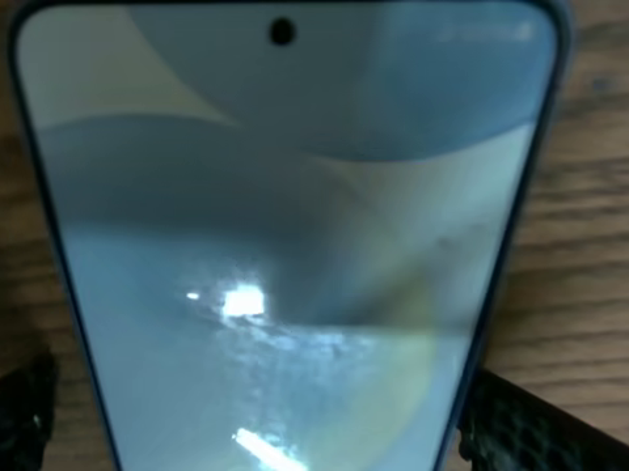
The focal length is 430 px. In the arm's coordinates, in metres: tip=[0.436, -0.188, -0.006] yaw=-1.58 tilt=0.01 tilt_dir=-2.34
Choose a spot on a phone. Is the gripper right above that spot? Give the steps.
Phone: pixel (282, 144)
Going straight down, the gripper lands at: (255, 386)
Error right in the image ≈ 0.004 m
Error up in the image ≈ 0.056 m
Image right, in the arm's axes = (cos(yaw), sin(yaw)) = (cos(-1.58), sin(-1.58)) = (-0.009, -1.000)
Image up, in the arm's axes = (-sin(yaw), cos(yaw)) = (1.000, -0.009)
Move = error right × image right + error up × image up = 0.004 × (-0.009, -1.000) + 0.056 × (1.000, -0.009) = (0.056, -0.005) m
Target = tip + move = (0.436, -0.188) + (0.056, -0.005) = (0.492, -0.193) m
Length of the move = √(0.056² + (-0.005)²) = 0.056 m
Lined up (within 0.02 m)? 0.056 ≥ 0.02, so no
